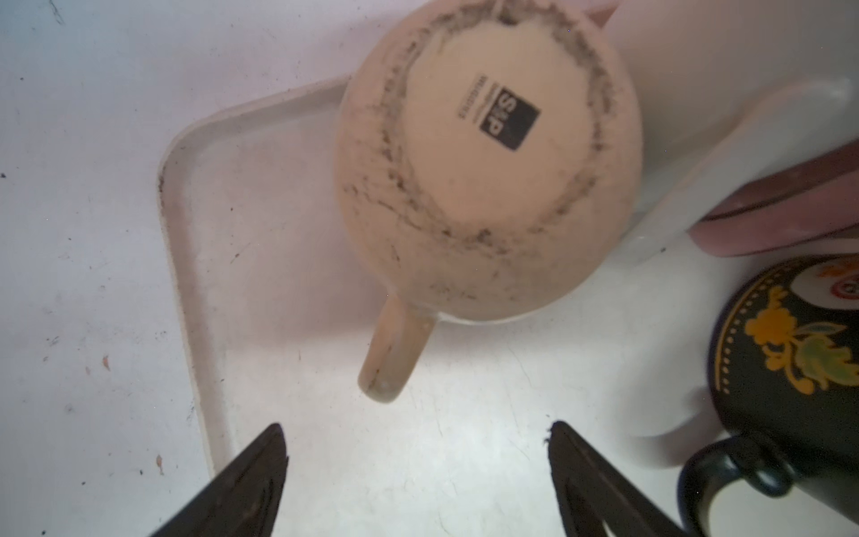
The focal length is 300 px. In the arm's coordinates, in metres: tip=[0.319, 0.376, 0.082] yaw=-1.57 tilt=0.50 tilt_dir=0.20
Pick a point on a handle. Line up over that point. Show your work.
Handle: pixel (395, 353)
Spot straight below the gripper: (422, 370)
Error right in the image ≈ -0.005 m
Error up in the image ≈ 0.024 m
Image right, in the arm's axes = (cos(yaw), sin(yaw)) = (cos(-1.57), sin(-1.57)) = (0.001, -1.000)
Image up, in the arm's axes = (-sin(yaw), cos(yaw)) = (1.000, 0.001)
Move = error right × image right + error up × image up = -0.005 × (0.001, -1.000) + 0.024 × (1.000, 0.001) = (0.024, 0.005) m
Goal = tip + move = (0.319, 0.376) + (0.024, 0.005) = (0.343, 0.381) m
Distance to move = √(0.024² + 0.005²) = 0.025 m
Lined up before moving (within 0.02 m)? 0.025 ≥ 0.02, so no
